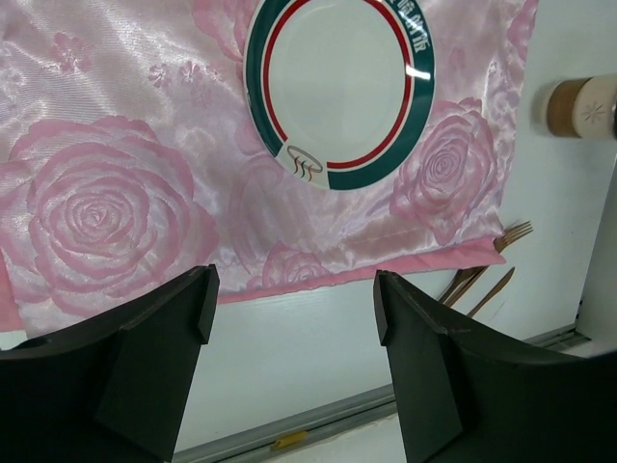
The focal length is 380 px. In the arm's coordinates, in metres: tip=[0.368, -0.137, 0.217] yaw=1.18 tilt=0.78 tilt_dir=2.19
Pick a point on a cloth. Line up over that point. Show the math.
Cloth: at (140, 177)
Where the gripper would land: (193, 204)
Offset right in the image ≈ -0.039 m
Offset up in the image ≈ 0.024 m
Image right, in the arm's axes = (cos(yaw), sin(yaw)) = (cos(1.18), sin(1.18)) = (0.381, 0.925)
Image up, in the arm's axes = (-sin(yaw), cos(yaw)) = (-0.925, 0.381)
Move = offset right * image right + offset up * image up = -0.039 * (0.381, 0.925) + 0.024 * (-0.925, 0.381) = (-0.037, -0.027) m
New position = tip + move = (0.368, -0.137) + (-0.037, -0.027) = (0.331, -0.164) m
Length of the move = sqrt((-0.037)^2 + (-0.027)^2) = 0.046 m
Already lined up (within 0.02 m)? 0.046 >= 0.02, so no
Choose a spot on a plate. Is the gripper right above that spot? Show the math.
Plate: at (339, 71)
Where the gripper would land: (193, 204)
Offset right in the image ≈ 0.137 m
Offset up in the image ≈ 0.114 m
Image right, in the arm's axes = (cos(yaw), sin(yaw)) = (cos(1.18), sin(1.18)) = (0.381, 0.925)
Image up, in the arm's axes = (-sin(yaw), cos(yaw)) = (-0.925, 0.381)
Move = offset right * image right + offset up * image up = 0.137 * (0.381, 0.925) + 0.114 * (-0.925, 0.381) = (-0.053, 0.170) m
New position = tip + move = (0.368, -0.137) + (-0.053, 0.170) = (0.315, 0.033) m
Length of the move = sqrt((-0.053)^2 + 0.170^2) = 0.178 m
Lined up (within 0.02 m)? 0.178 >= 0.02, so no
